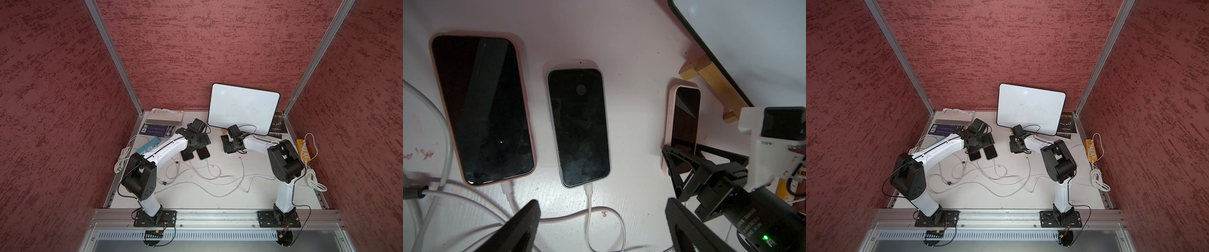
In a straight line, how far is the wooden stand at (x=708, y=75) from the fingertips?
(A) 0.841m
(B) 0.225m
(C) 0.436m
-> B
